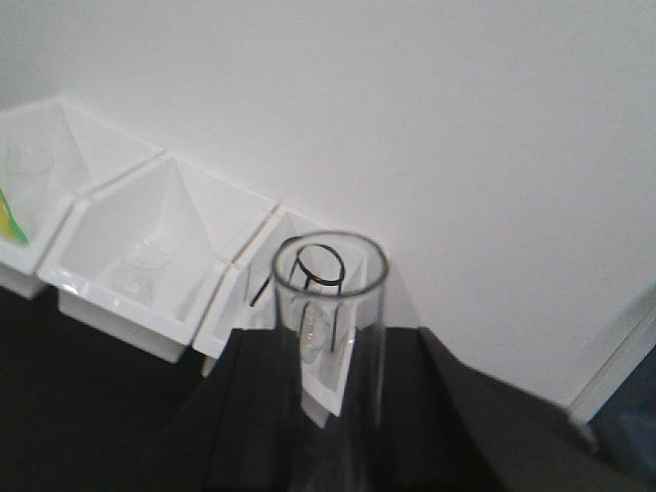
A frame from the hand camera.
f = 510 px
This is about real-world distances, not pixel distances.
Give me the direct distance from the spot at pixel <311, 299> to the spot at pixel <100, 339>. 48.0 centimetres
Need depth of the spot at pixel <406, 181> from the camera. 60.7 centimetres
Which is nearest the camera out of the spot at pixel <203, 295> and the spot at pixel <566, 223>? The spot at pixel <203, 295>
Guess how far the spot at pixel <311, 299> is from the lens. 10.5 centimetres
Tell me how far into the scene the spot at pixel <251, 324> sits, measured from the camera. 56.4 centimetres
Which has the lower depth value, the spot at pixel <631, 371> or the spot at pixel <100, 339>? The spot at pixel <100, 339>
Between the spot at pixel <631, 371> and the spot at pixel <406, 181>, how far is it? 37.0 centimetres
